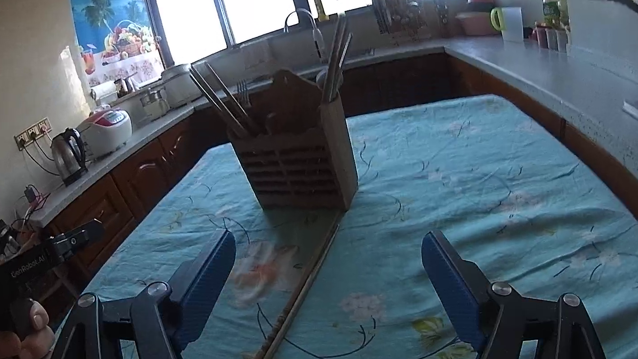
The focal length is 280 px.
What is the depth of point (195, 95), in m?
1.825
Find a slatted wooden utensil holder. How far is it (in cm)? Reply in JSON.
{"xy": [306, 168], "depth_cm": 34.2}
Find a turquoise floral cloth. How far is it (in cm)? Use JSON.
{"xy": [371, 355], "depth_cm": 17.2}
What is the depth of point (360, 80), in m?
1.291
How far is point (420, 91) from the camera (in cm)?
125.6
